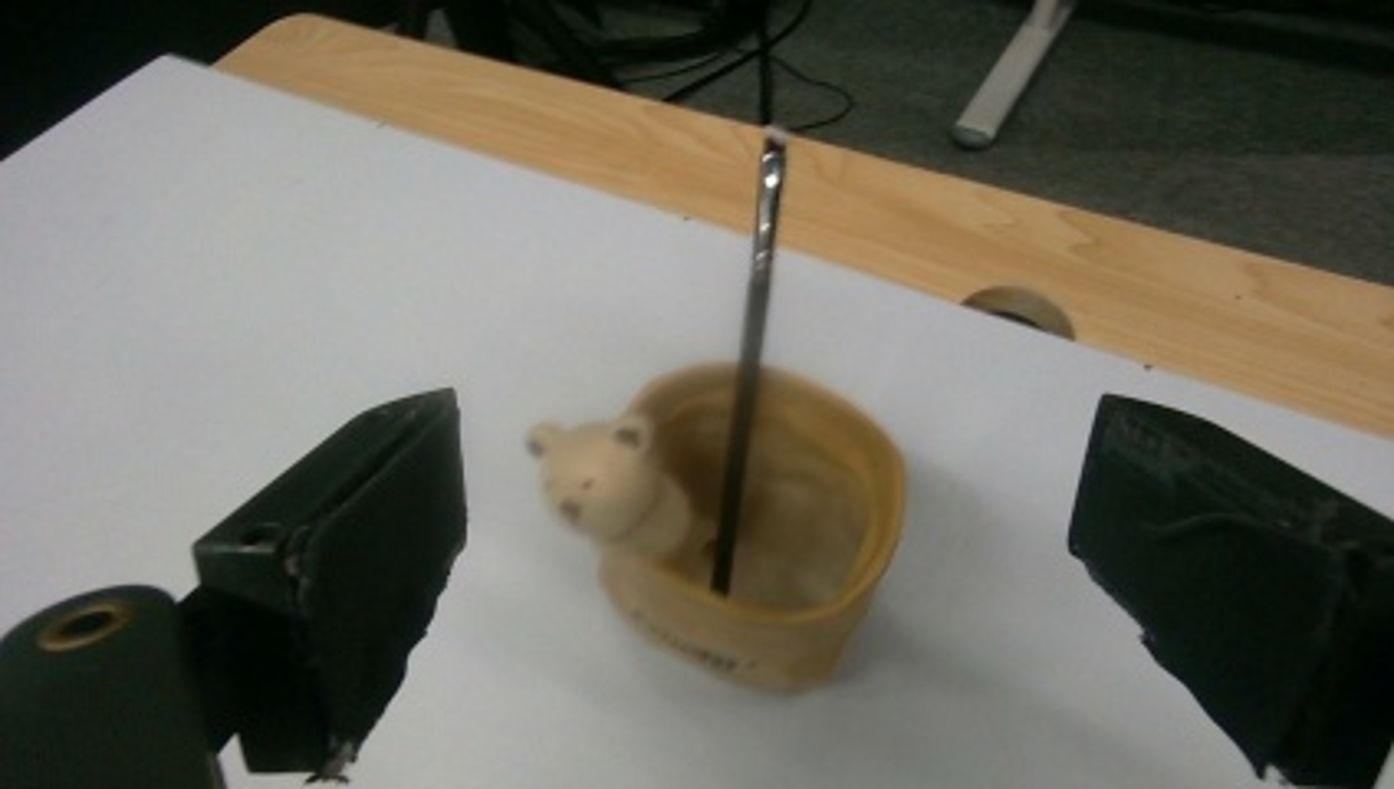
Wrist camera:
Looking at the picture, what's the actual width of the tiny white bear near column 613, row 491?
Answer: 2.4 centimetres
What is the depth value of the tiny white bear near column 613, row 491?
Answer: 15.0 centimetres
